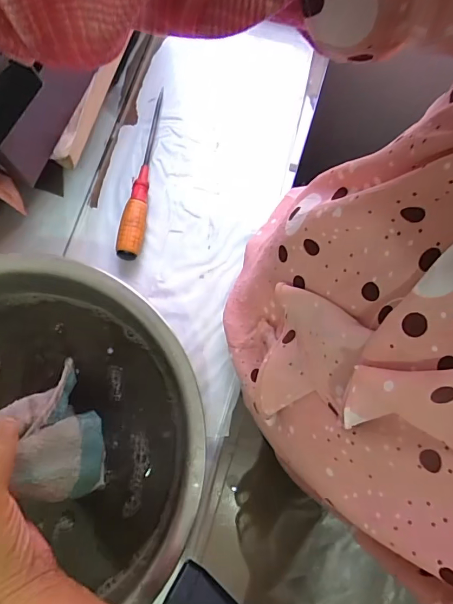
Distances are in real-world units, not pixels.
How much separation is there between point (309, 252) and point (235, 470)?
104.8 cm

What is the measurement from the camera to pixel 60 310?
0.434m

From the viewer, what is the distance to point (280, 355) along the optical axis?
319mm

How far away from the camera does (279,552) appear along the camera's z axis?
2.649ft

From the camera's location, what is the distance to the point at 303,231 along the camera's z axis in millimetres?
285

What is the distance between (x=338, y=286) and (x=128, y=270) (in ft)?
0.923

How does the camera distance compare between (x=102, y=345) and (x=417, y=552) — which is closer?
(x=417, y=552)

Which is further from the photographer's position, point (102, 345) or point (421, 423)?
point (102, 345)

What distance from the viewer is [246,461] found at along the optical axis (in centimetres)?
121.3

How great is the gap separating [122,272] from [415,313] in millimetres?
345

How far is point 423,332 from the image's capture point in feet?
0.722

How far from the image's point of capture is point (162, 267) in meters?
0.492

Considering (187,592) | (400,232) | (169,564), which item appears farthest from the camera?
(169,564)

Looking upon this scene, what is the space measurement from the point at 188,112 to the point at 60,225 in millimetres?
212

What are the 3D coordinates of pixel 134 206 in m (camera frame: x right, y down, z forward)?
(-0.104, -0.108, 0.479)

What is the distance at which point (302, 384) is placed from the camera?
30.4 cm

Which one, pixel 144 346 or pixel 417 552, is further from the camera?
pixel 144 346

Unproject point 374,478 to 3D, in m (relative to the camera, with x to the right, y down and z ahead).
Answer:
(0.087, 0.104, 0.252)

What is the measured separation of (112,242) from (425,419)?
385mm

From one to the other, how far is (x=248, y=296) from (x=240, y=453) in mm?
929

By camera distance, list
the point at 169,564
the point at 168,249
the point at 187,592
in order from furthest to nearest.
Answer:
the point at 168,249 > the point at 169,564 > the point at 187,592

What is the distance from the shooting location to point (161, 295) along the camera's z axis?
48.7 cm

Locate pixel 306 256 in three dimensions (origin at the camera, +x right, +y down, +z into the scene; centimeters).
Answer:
(5.5, -3.2, 29.3)
